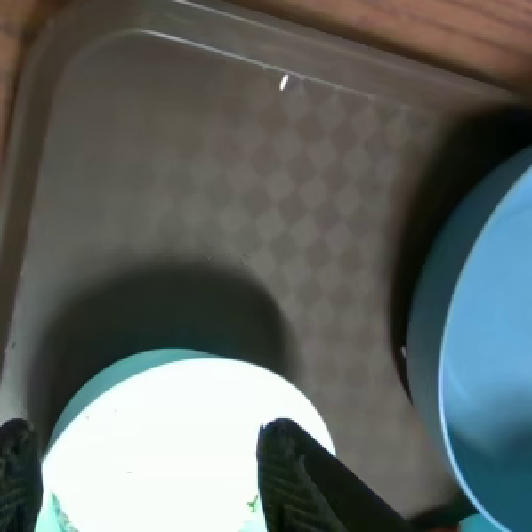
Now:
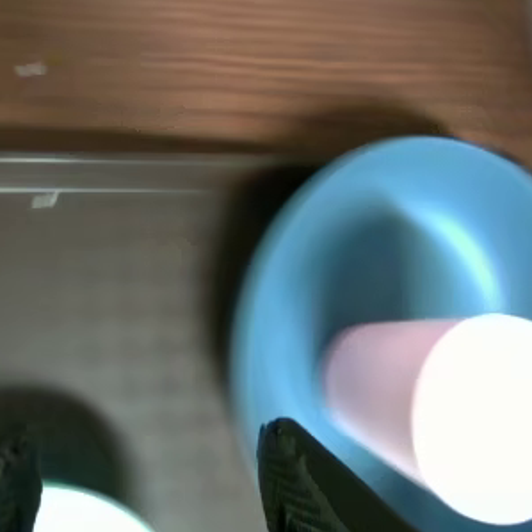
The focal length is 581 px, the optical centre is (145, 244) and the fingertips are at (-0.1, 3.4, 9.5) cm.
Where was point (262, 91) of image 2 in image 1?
[511, 22]
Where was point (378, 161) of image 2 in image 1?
out of view
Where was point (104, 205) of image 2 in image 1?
[336, 102]
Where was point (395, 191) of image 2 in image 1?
out of view
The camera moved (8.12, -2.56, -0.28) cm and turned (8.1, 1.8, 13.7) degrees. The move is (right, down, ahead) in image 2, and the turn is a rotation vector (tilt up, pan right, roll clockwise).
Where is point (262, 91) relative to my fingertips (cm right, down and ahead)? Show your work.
In image 1: (511, 22)
Lens distortion: small
With the camera's turn undone = (511, 22) rotated by (-8.1, -1.8, -13.7) degrees = (420, 43)
Disparity in x = 420 − 262 = 158 px
Pixels from centre = 420 − 145 = 275 px
Depth = (focal length × move right − pixels from centre × move ahead) ÷ disparity = (581 × 8.12 − 275 × (-0.28)) ÷ 158 = (4717.72 − (-77)) ÷ 158 = 4794.72 ÷ 158 = 30.3 cm
Right of the camera = (x − centre x) × depth ÷ focal length = (262 − 145) × 30.3 ÷ 581 = 6.1 cm
Down from the camera = (y − centre y) × depth ÷ focal length = (91 − 244) × 30.3 ÷ 581 = -8.0 cm
From the fingertips = (right, down, depth) − fingertips = (6.1, -8.0, 30.3) − (-0.1, 3.4, 9.5) = (6.2, -11.4, 20.8) cm
Between the fingers? no
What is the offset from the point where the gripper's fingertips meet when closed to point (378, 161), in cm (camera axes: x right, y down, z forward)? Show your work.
In image 1: out of view, so can't triangulate
Depth by eye ≈ 26.3 cm
Right of the camera = (x − centre x) × depth ÷ focal length = (378 − 145) × 26.3 ÷ 581 = 10.5 cm
Down from the camera = (y − centre y) × depth ÷ focal length = (161 − 244) × 26.3 ÷ 581 = -3.8 cm
From the fingertips = (right, down, depth) − fingertips = (10.5, -3.8, 26.3) − (-0.1, 3.4, 9.5) = (10.6, -7.2, 16.8) cm
Between the fingers? no
